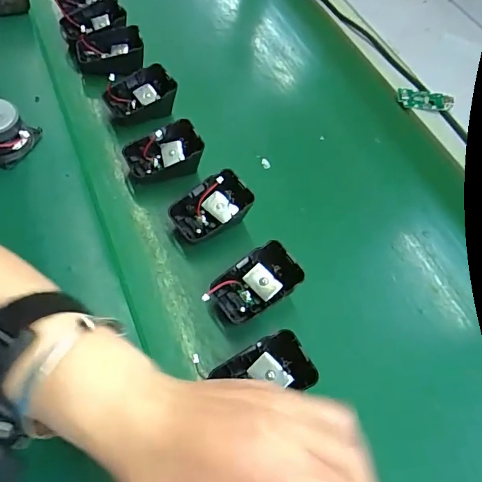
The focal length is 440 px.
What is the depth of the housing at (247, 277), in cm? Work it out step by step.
Edges: (217, 313), (291, 257)
True size ≈ 7.4 cm
Apparent size = sqrt((291 - 217)^2 + (313 - 257)^2) = 93 px
Distance = focal length * true size / apparent size = 440 * 7.4 / 93 = 35.0 cm
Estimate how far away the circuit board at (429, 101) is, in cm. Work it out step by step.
Edges: (396, 97), (454, 104)
True size ≈ 7.4 cm
Apparent size = sqrt((454 - 396)^2 + (104 - 97)^2) = 58 px
Distance = focal length * true size / apparent size = 440 * 7.4 / 58 = 56.1 cm
